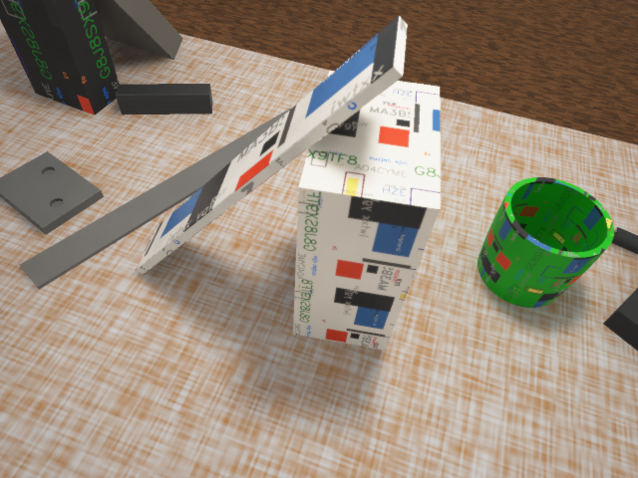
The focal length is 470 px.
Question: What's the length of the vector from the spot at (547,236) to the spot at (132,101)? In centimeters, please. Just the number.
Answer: 39.7

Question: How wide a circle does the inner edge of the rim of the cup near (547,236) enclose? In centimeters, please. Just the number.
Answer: 6.5

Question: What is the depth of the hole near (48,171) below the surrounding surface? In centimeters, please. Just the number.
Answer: 0.3

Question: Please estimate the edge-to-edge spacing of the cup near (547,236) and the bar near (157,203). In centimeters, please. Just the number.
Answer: 21.1

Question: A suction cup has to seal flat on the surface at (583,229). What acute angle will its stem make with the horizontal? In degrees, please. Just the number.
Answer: 2

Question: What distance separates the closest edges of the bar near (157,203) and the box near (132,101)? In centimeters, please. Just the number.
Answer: 4.9

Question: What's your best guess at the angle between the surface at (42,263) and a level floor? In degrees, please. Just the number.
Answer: 0

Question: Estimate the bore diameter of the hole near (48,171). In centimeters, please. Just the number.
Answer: 1.1

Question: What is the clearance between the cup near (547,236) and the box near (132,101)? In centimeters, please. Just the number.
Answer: 29.1

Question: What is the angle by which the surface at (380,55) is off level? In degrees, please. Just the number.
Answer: 51

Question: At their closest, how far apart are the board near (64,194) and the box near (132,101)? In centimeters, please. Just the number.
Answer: 8.1

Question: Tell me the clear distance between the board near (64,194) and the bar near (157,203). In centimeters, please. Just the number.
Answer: 1.6

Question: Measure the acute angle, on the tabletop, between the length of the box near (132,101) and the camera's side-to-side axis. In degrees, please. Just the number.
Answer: 6

